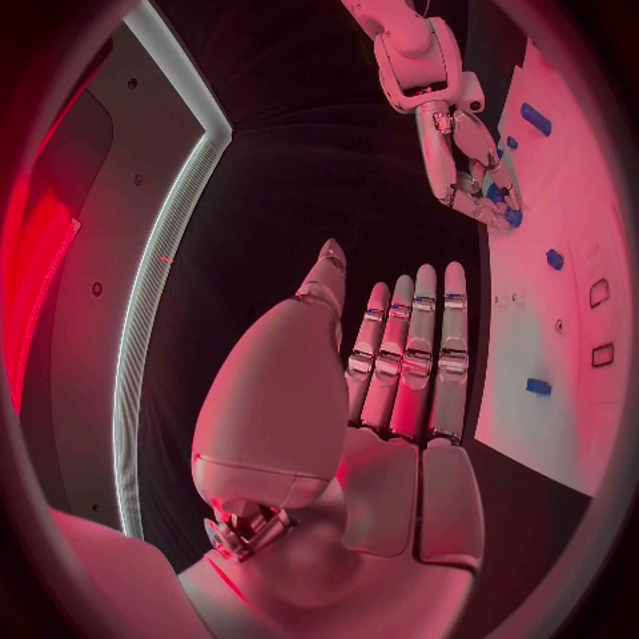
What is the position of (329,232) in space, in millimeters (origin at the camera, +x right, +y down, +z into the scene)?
(23, -249, 624)

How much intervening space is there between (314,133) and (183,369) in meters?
1.165

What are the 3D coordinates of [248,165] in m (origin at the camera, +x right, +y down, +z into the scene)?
(-0.443, -0.729, 0.884)

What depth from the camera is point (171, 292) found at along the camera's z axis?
86.9 cm

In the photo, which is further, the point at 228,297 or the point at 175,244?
the point at 175,244

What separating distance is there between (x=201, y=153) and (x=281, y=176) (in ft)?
2.724

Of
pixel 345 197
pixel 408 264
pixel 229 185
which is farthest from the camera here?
pixel 229 185

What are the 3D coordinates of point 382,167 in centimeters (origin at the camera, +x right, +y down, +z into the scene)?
(24.2, -49.4, 61.9)

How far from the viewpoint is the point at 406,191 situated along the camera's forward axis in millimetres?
573

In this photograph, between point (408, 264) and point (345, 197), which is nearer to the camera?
point (408, 264)

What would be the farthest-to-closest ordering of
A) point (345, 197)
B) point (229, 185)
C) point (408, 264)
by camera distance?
1. point (229, 185)
2. point (345, 197)
3. point (408, 264)

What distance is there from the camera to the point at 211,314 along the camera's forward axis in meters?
0.718

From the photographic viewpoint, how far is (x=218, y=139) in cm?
101.7

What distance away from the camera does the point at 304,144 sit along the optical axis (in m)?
0.776

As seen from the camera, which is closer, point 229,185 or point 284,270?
point 284,270

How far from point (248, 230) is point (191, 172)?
0.804 m

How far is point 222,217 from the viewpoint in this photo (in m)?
0.840

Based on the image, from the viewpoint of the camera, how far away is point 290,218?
2.259 ft

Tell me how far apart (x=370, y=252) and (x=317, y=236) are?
19.9 cm

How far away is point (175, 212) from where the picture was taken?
90.0 centimetres

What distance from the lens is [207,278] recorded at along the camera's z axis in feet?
2.538

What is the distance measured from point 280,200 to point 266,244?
0.184 m

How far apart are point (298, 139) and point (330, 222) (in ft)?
1.813
